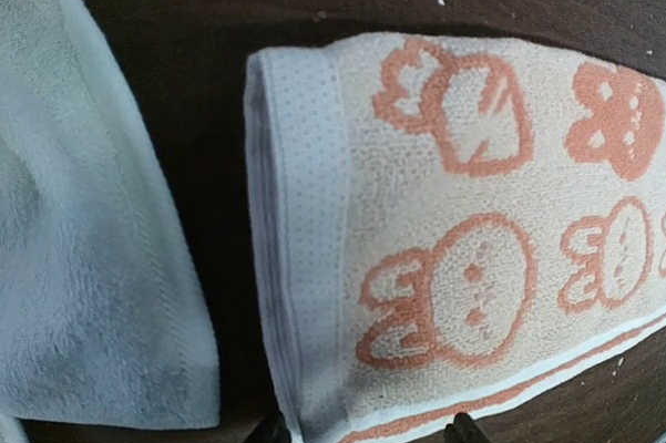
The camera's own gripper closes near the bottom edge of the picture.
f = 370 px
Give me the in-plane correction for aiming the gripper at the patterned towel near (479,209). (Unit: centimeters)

Translate 3.3 cm right and 5.0 cm up.

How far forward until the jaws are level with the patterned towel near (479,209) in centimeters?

Approximately 3.8 cm.

